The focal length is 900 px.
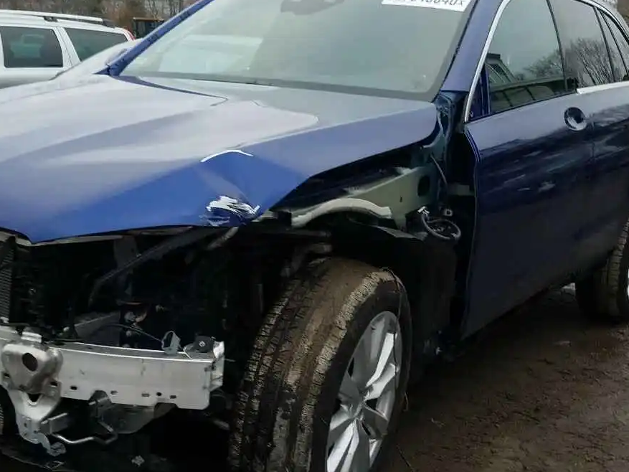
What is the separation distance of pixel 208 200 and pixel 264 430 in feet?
2.35

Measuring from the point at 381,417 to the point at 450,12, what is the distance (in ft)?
5.77

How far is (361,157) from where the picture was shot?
2.89 m

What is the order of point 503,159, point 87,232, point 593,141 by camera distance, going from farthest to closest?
1. point 593,141
2. point 503,159
3. point 87,232

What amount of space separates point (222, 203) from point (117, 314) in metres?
0.47

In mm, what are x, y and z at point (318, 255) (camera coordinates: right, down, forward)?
(13, 62, 2946)

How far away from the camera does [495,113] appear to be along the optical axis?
367cm

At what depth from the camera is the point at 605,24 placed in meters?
5.34

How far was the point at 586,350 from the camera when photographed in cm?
528

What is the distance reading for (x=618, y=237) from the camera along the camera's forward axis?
17.1ft

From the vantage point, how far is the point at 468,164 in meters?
3.39

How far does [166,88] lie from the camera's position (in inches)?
143

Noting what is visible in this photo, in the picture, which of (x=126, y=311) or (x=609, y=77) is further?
(x=609, y=77)

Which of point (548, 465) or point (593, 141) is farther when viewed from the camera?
point (593, 141)

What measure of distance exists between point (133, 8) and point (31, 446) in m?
48.4

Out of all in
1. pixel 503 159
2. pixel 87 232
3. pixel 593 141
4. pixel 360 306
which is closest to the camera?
pixel 87 232

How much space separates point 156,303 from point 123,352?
0.22 metres

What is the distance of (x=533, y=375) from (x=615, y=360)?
0.64 m

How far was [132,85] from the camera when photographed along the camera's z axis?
3698mm

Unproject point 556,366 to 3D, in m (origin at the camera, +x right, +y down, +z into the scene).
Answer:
(1.31, 0.71, 4.98)

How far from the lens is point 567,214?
168 inches

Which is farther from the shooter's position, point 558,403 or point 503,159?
point 558,403

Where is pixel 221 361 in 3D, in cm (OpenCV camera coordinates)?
(-25, 34, 245)
